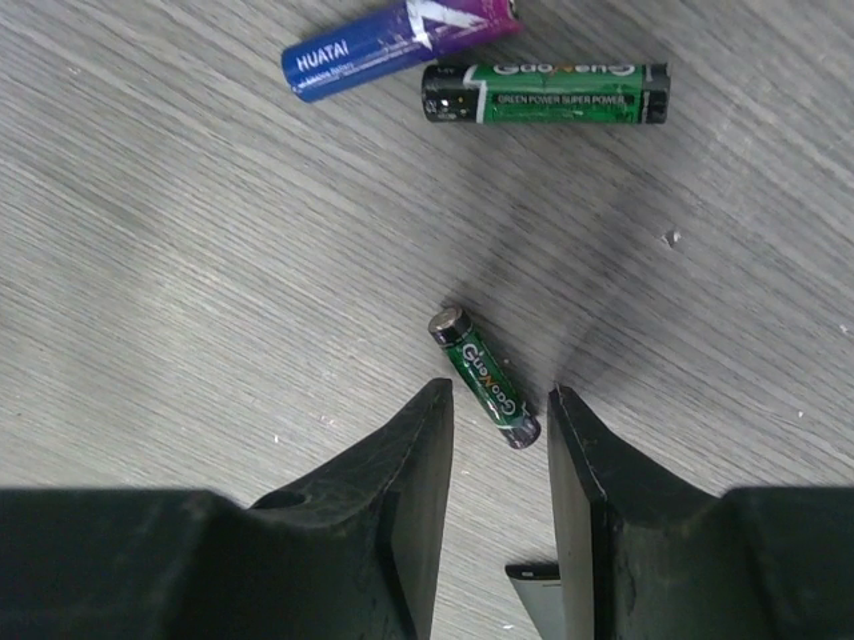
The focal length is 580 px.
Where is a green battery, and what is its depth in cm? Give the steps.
Position in the image: (611, 94)
Endpoints: (422, 94), (669, 94)
Size in pixels = 669 - 422 = 247 px
True size ≈ 4.2 cm
Depth = focal length · true size / size in pixels = 580 · 4.2 / 247 = 9.9 cm
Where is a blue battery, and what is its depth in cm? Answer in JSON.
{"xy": [418, 30], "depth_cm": 9.4}
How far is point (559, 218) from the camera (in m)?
0.122
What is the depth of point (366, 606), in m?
0.062
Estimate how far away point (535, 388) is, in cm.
15.3
